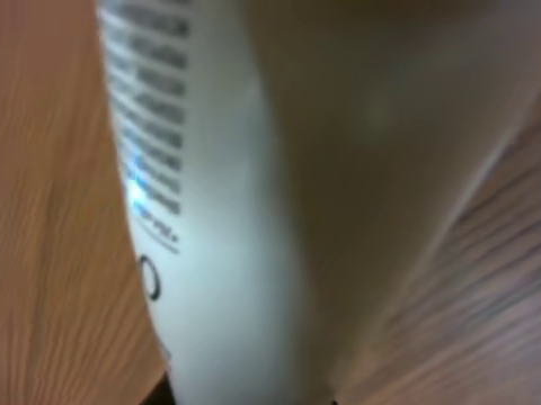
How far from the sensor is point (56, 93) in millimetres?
168

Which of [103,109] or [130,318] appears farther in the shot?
[130,318]

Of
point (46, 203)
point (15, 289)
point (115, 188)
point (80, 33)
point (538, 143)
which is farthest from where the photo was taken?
point (15, 289)

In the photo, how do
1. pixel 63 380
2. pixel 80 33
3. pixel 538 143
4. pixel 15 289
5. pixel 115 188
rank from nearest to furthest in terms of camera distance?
pixel 538 143
pixel 80 33
pixel 115 188
pixel 15 289
pixel 63 380

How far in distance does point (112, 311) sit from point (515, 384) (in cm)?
20.8

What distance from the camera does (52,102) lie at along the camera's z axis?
0.561ft

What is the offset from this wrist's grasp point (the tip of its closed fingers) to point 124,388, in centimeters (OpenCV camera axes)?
(-9.7, 10.0, 16.0)

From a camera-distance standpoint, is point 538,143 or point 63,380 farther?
point 63,380

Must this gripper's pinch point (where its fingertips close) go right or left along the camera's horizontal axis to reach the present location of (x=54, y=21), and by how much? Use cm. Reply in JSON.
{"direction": "left", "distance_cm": 8.7}

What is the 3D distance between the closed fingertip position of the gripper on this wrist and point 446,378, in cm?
11.2

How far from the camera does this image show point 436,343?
6.07 inches

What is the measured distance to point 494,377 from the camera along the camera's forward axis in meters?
0.15

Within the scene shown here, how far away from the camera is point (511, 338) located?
0.14 m

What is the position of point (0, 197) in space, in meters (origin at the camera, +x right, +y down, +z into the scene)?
(-0.170, -0.003, 0.216)

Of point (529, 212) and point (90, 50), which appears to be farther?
point (90, 50)

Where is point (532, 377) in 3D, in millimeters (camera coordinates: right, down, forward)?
(99, 66, 146)

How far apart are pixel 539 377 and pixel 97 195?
20.8cm

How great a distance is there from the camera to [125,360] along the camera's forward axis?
0.24 meters

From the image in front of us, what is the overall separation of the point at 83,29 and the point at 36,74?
0.04m

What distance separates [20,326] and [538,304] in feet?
1.08

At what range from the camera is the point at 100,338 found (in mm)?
239

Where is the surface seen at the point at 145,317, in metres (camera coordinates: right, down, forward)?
(-0.075, 0.069, 0.213)

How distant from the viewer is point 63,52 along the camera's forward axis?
6.18 inches

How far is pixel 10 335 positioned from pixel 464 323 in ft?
1.08

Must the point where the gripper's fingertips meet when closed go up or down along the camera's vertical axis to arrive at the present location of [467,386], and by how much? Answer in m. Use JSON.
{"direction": "down", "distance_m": 0.042}

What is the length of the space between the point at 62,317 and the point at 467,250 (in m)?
0.25

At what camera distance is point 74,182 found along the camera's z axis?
18.8cm
